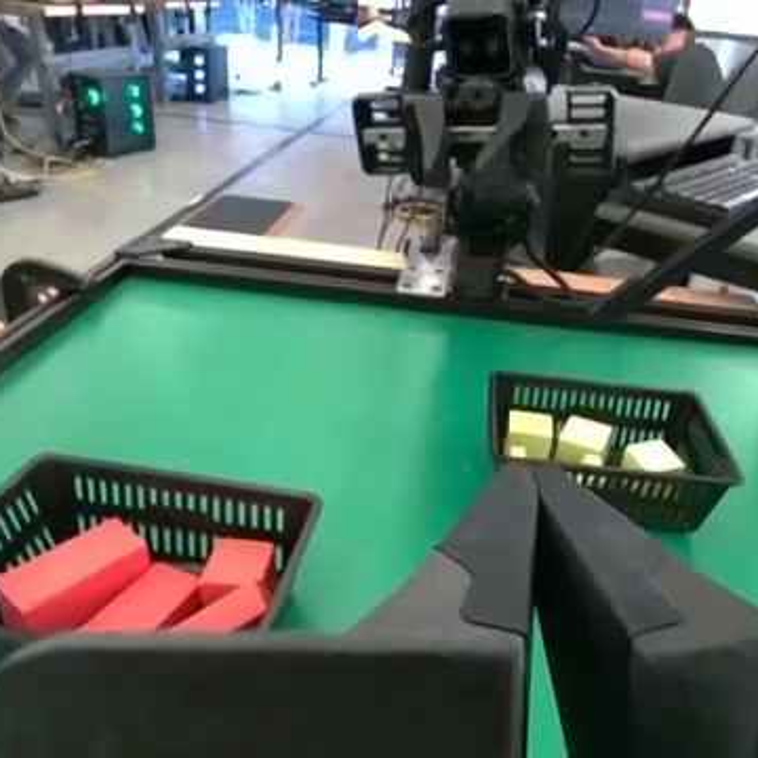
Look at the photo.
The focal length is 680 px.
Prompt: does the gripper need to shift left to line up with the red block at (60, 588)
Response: yep

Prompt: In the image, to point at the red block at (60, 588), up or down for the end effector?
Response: down

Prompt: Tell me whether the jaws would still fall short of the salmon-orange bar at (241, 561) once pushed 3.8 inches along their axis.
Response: yep

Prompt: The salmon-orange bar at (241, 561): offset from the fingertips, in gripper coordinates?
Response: 4.9 inches left, 5.8 inches down and 7.8 inches forward

